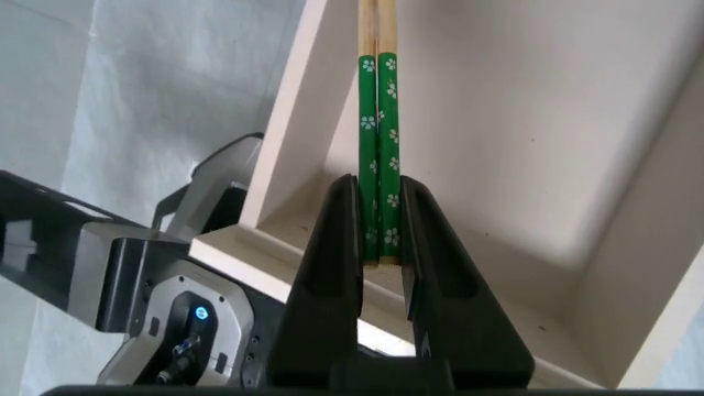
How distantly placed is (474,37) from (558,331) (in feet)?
1.058

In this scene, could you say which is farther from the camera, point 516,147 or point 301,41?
point 516,147

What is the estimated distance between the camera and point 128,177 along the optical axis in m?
1.027

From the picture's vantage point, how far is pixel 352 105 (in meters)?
0.437

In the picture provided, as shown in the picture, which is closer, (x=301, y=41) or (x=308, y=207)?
(x=301, y=41)

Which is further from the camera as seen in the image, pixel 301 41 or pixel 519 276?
pixel 519 276

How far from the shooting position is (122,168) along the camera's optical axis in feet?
3.360

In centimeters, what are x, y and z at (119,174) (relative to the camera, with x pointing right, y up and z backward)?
(-67.3, 6.3, -103.4)

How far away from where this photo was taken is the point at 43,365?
1.264 meters

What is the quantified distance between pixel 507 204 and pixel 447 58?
0.178m

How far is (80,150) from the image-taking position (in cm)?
105.7

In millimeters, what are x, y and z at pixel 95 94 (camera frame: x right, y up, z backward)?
(-711, 283, -988)

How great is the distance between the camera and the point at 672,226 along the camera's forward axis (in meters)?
0.277

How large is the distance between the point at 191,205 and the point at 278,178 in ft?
1.392

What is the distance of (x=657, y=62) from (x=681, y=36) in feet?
0.086

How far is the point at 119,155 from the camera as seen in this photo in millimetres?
1014

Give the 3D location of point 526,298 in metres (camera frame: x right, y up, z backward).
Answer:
(0.205, -0.121, -0.423)

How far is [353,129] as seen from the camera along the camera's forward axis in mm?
441

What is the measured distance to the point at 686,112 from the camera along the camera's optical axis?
0.313m

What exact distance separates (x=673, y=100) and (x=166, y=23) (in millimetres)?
994

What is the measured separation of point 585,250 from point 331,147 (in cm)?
31.2
